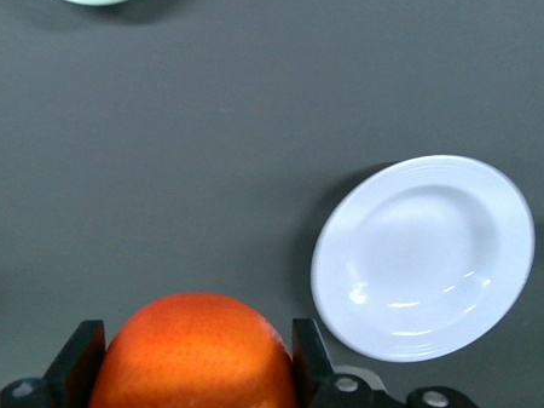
(1) The plate located at (x=424, y=251) — how wide is it in reality? Report lengths in centimetres. Leave out the unit.
Solution: 22.8
(2) closer one? the plate located at (x=424, y=251) / the orange
Solution: orange
